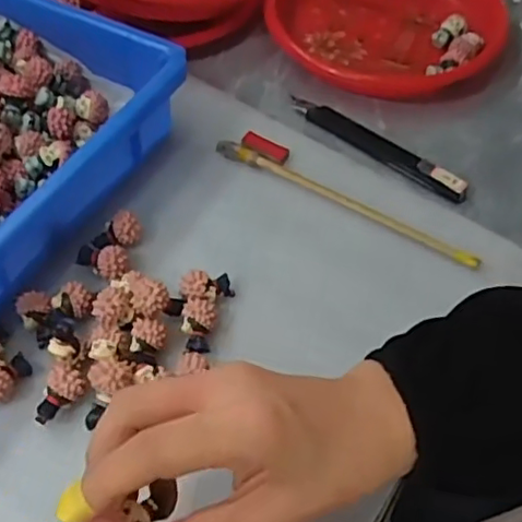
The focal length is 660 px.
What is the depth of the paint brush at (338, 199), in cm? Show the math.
Opposite edges: (217, 144), (481, 263)
Real size across the line of sight ≈ 18.3 cm
Size in the image = √((481 − 217)² + (263 − 144)²) = 290 px
Distance = focal length × real size ÷ size in the image = 660 × 18.3 ÷ 290 = 41.6 cm
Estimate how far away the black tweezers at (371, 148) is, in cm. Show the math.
Opposite edges: (291, 101), (466, 196)
Real size across the line of sight ≈ 13.5 cm
Size in the image = √((466 − 291)² + (196 − 101)²) = 199 px
Distance = focal length × real size ÷ size in the image = 660 × 13.5 ÷ 199 = 44.8 cm
